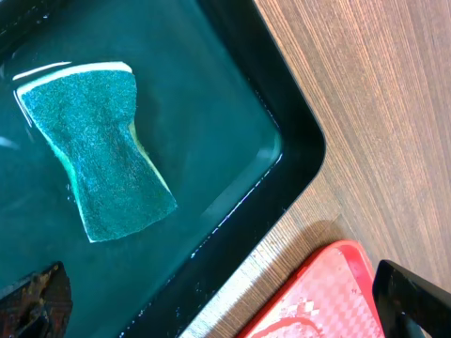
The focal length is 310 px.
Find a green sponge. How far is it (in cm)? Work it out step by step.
Position in the image: (100, 149)
Opposite edges: (67, 68), (138, 231)
Span in the image = √((138 − 67)² + (231 − 68)²) = 178 px
Actual span ≈ 9.0 cm
Depth = focal length × actual span ÷ span in the image = 310 × 9.0 ÷ 178 = 15.7 cm
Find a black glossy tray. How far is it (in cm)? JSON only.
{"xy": [298, 141], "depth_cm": 23.6}
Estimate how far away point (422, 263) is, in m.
0.433
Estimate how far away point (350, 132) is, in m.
0.296
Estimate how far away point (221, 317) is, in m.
0.263
